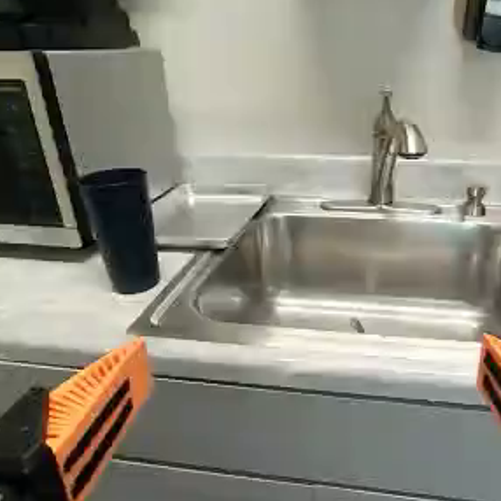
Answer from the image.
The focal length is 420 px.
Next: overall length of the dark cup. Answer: Looks like 175 millimeters.
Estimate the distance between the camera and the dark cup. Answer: Depth: 540 millimeters.
